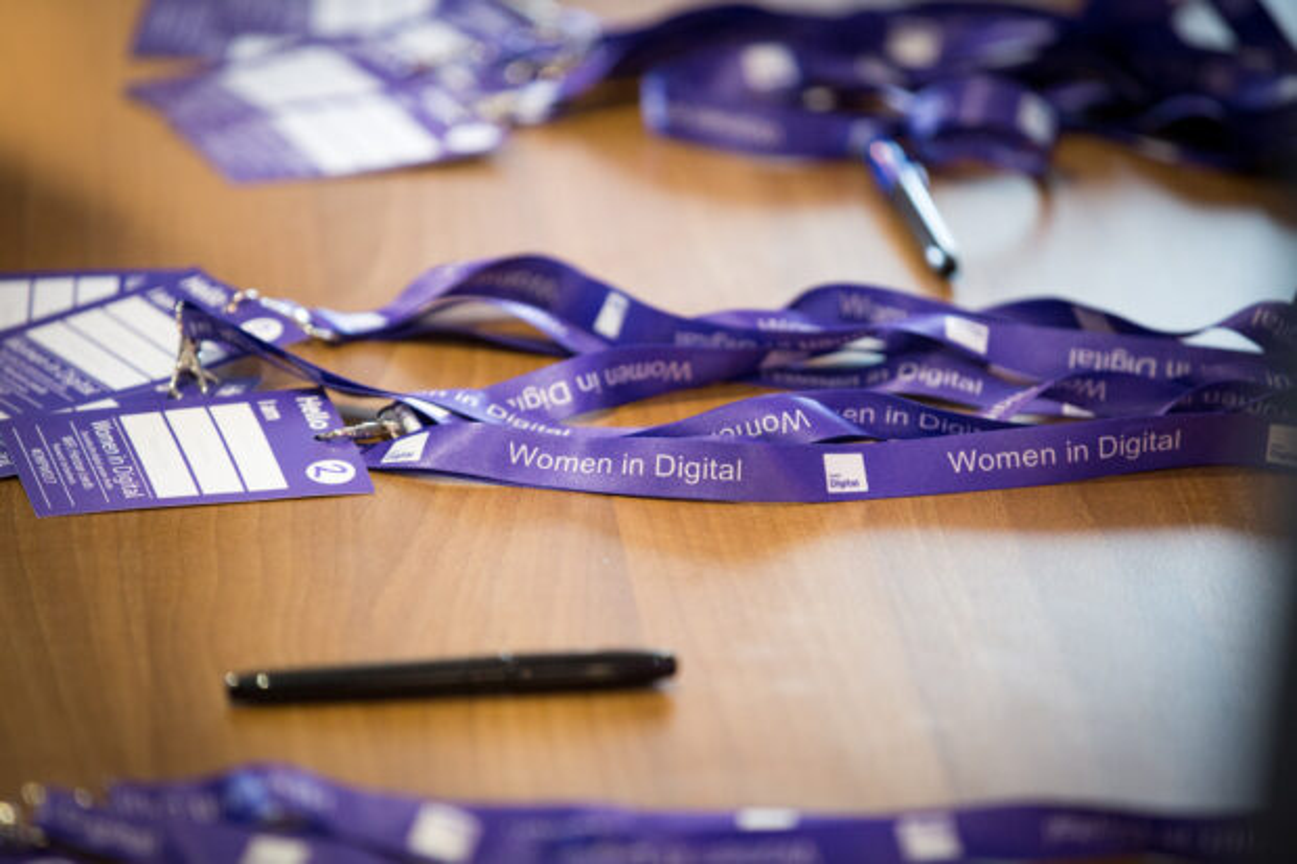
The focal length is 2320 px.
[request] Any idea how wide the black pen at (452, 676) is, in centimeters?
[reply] 1.0cm
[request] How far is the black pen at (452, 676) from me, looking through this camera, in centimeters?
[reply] 70.5cm
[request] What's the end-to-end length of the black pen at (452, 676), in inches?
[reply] 5.4in
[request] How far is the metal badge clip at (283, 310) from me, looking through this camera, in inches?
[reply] 34.4in
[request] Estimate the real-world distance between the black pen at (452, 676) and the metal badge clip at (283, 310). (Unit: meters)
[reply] 0.222m
